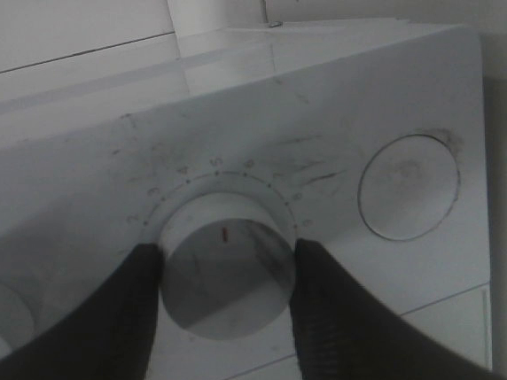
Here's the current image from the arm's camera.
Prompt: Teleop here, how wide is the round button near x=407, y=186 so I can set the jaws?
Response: 3.6cm

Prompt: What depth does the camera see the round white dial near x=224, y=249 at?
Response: 11.4cm

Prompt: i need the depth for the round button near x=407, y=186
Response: 14.5cm

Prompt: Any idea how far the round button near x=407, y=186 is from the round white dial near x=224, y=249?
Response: 6.8cm

